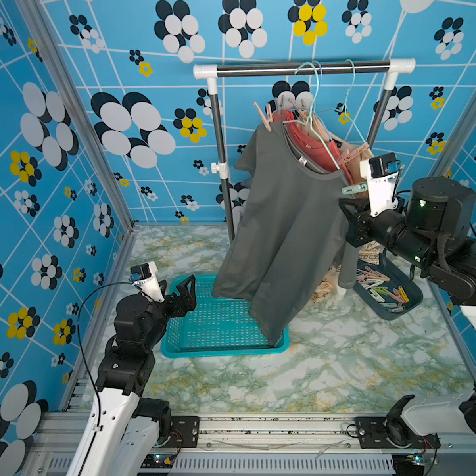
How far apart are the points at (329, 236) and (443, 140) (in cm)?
69.1
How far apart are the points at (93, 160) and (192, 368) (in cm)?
76.0
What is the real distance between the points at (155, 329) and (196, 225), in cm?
68.7
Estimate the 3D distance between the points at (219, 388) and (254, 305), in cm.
25.7
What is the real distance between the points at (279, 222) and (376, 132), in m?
0.33
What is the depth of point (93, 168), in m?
1.01
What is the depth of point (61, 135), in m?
0.82
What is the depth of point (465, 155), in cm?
93.9
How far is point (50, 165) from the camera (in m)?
0.80
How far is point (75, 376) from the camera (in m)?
0.90
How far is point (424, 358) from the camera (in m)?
0.88
